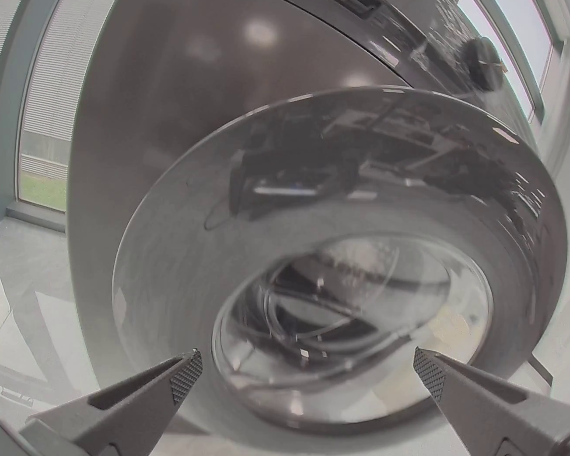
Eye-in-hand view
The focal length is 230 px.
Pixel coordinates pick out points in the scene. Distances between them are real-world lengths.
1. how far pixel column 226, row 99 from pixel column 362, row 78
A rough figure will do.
4 in.
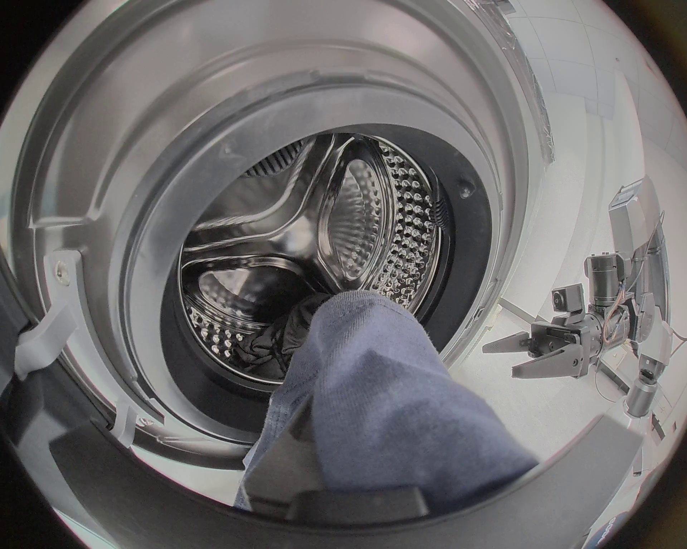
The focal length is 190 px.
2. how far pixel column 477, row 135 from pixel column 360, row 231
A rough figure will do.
12 in.
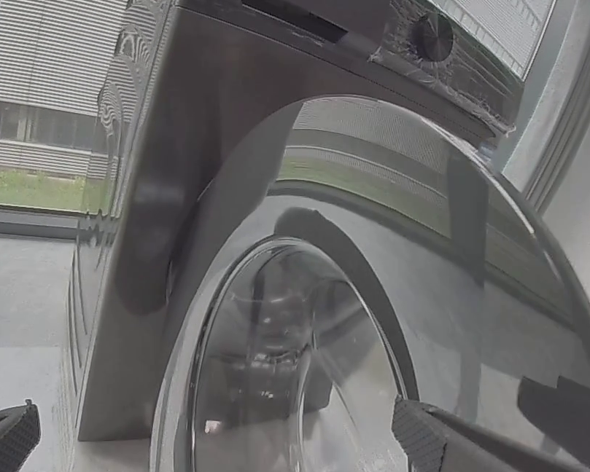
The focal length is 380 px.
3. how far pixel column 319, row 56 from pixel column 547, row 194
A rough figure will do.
99 in.
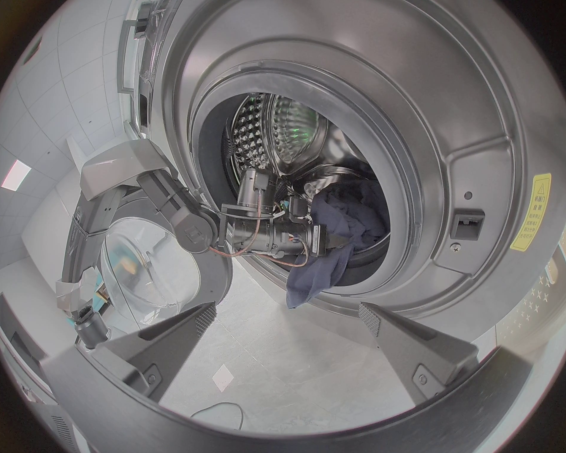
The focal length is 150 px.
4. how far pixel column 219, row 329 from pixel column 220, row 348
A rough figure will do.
4 in.
